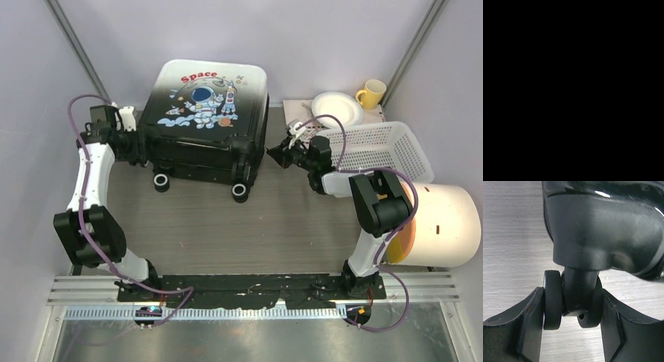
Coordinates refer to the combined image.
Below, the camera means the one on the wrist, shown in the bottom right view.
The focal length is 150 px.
<question>What is the separation between the fingertips and the double caster wheel at pixel (571, 301)? (in centimeters) Answer in a sentence.</question>
<answer>The straight-line distance between the gripper tips and the double caster wheel at pixel (571, 301) is 3.5 centimeters.</answer>
